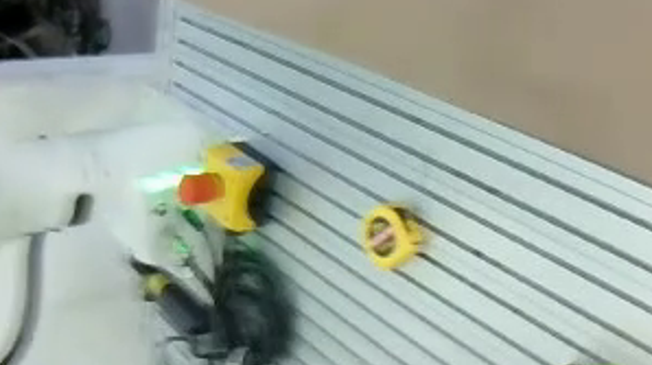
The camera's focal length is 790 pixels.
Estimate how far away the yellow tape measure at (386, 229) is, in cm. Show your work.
Actual size ≈ 5.6 cm
Endpoints: (374, 211), (406, 258)
Size in the image = √((406 - 374)² + (258 - 211)²) = 57 px
Depth = focal length · actual size / size in the image = 790 · 5.6 / 57 = 77.6 cm
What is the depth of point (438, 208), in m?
0.719
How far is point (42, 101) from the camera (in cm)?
202.3
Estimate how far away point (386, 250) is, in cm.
75.2
